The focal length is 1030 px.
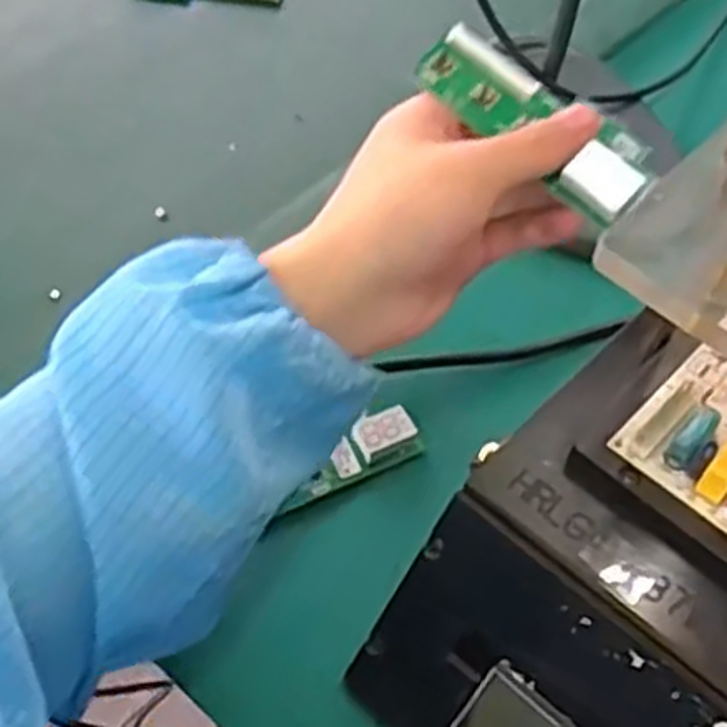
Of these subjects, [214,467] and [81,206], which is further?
[81,206]

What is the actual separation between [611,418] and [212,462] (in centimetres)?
14.8

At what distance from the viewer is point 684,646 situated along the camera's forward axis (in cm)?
32.9

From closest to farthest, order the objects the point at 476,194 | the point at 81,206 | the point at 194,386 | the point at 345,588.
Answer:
the point at 194,386 → the point at 476,194 → the point at 345,588 → the point at 81,206

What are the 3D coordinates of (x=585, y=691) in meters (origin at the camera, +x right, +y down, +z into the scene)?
(0.076, 0.113, 0.344)

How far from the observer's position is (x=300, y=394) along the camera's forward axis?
13.34 inches

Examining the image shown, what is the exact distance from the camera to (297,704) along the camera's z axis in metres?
0.395

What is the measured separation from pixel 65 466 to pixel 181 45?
392 mm

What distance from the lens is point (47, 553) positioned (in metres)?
0.312

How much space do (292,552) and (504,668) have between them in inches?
4.47

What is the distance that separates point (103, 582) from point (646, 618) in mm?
176

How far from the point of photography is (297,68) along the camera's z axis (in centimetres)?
63.0

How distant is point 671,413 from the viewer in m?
0.368

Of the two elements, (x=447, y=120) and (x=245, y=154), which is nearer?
(x=447, y=120)

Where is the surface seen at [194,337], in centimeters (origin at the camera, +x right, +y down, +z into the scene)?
(-5.1, -0.8, 31.6)

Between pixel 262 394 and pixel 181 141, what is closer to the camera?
pixel 262 394

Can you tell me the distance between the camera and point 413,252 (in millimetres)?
354

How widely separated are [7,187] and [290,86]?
0.171 metres

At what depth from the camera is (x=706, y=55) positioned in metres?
0.651

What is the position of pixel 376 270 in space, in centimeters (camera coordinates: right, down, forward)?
(0.5, -3.1, 34.9)

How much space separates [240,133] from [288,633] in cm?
30.2

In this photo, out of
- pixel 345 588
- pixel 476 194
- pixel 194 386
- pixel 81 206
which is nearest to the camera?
pixel 194 386

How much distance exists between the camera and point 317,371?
339 millimetres
